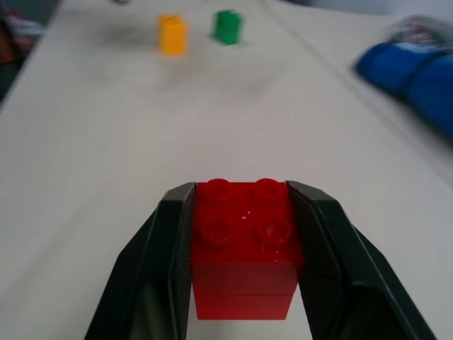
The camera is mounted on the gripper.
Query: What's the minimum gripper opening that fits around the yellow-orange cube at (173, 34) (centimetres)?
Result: approximately 3.4 centimeters
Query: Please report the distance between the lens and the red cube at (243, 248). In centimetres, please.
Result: approximately 7.6 centimeters
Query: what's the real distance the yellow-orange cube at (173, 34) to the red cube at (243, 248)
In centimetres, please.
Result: approximately 32.2 centimeters
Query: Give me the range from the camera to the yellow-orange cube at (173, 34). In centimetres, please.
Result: approximately 33.4 centimeters
